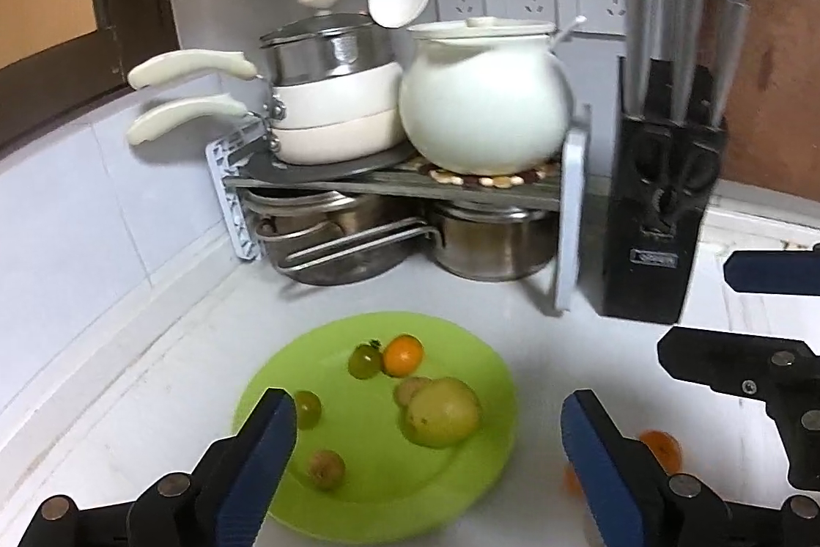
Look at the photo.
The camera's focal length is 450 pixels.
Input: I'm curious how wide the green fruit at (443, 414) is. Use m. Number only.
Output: 0.050
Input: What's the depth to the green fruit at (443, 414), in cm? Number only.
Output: 28.6
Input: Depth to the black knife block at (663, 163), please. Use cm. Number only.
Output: 29.4
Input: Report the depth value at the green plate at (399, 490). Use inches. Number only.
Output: 11.0
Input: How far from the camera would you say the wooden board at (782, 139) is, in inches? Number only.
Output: 14.6
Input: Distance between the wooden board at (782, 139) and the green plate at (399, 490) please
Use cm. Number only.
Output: 52.0
